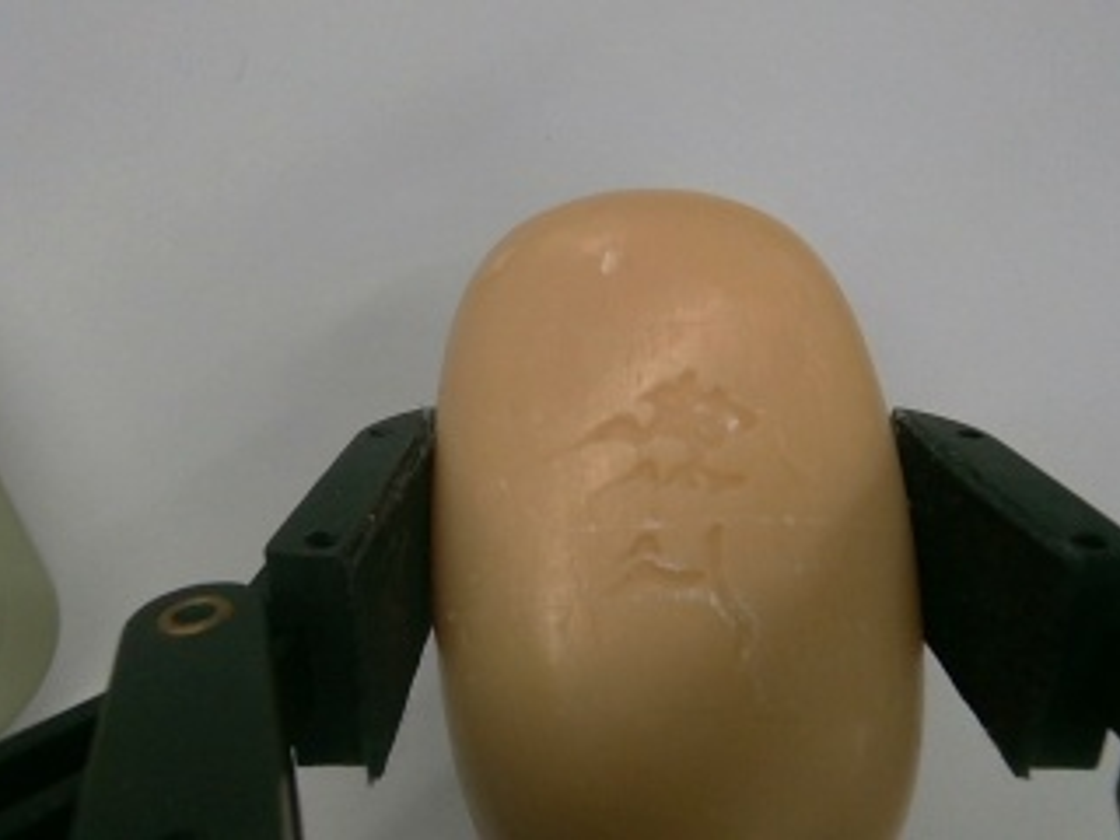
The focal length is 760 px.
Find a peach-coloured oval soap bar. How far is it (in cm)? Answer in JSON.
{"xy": [680, 610], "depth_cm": 7.6}
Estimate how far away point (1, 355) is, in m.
0.164
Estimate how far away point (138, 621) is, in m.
0.065
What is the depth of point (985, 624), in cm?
7.7
